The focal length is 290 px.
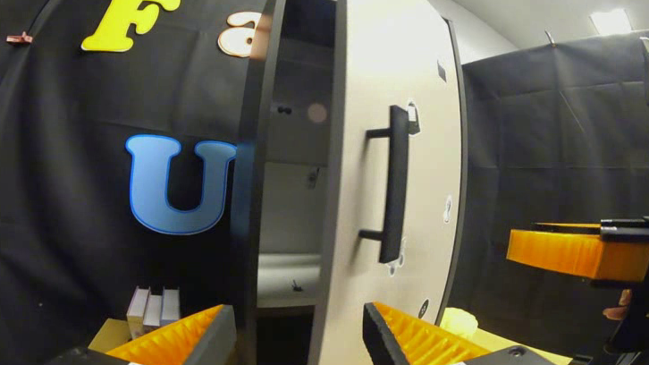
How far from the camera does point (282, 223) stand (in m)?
0.670

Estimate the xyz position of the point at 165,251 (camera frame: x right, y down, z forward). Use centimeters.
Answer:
(-43.1, 22.2, 67.9)

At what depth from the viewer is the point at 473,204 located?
1.346 m

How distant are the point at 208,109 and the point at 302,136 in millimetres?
303

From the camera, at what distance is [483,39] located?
1549mm

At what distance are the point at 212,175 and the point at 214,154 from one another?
6.8 centimetres

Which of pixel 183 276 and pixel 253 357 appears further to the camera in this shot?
pixel 183 276

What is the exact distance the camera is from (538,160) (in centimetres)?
110.1

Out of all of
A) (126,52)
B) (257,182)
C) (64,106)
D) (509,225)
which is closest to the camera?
(257,182)

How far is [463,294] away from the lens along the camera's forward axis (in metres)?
1.293

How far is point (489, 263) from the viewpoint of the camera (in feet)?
4.038

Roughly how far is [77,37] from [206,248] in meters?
0.894

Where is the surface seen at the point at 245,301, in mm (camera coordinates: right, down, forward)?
(-105, 187, 351)

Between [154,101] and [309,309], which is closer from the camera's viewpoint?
[309,309]

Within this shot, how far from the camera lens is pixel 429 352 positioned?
0.296 feet

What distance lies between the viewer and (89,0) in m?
0.539

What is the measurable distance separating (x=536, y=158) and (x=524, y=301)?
0.781 metres
